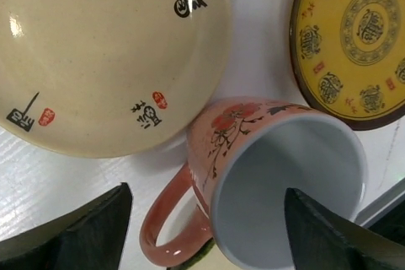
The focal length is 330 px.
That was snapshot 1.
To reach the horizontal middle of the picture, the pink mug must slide left.
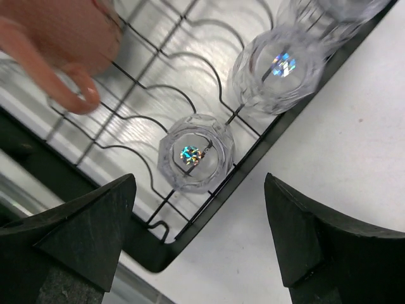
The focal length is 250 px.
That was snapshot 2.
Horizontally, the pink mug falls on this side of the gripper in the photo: left
